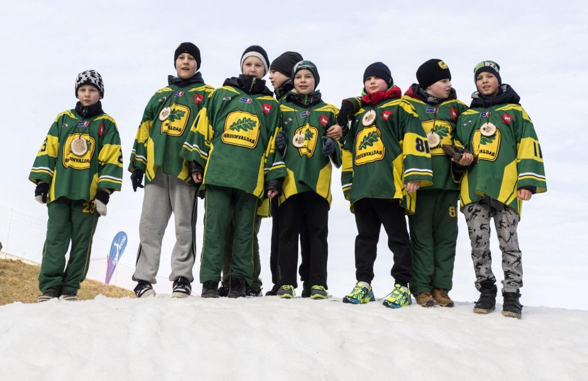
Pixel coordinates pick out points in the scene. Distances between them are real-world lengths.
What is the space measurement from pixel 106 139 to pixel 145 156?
545 mm

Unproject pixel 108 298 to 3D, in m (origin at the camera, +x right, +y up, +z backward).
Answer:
(-1.59, -0.93, -4.52)

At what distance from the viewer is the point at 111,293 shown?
1386cm

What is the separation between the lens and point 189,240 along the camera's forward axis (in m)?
5.04

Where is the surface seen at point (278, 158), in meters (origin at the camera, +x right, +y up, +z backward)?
(-0.14, 0.30, -4.93)

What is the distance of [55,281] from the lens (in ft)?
17.0

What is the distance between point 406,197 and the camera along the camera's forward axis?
15.2 feet

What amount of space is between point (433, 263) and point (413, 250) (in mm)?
211

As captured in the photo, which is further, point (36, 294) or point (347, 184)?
point (36, 294)

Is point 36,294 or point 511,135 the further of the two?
point 36,294

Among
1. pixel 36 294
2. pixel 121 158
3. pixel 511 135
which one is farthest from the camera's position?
pixel 36 294

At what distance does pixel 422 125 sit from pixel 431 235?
102 centimetres

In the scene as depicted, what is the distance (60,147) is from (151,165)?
42.8 inches

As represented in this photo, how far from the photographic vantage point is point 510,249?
451cm

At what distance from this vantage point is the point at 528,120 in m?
4.63

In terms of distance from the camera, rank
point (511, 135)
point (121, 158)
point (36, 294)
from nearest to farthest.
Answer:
1. point (511, 135)
2. point (121, 158)
3. point (36, 294)

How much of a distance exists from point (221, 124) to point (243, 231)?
39.8 inches

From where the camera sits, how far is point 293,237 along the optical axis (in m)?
4.93

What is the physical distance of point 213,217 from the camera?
479 centimetres

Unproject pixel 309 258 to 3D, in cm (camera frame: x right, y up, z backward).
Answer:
(15, -68, -525)

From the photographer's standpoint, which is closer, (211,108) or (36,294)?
(211,108)

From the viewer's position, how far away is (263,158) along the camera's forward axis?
16.2ft

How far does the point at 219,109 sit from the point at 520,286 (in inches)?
122
